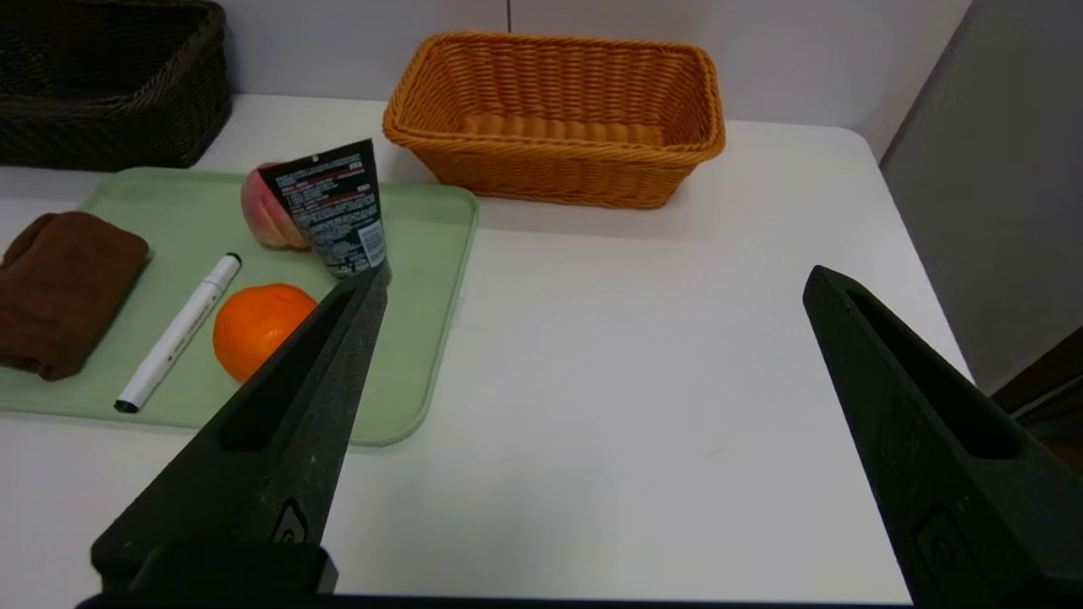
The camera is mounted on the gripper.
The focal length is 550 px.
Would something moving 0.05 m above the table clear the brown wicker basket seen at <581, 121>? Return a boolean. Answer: False
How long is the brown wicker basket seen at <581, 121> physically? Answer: Roughly 0.285 m
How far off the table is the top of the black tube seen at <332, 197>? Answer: Roughly 0.124 m
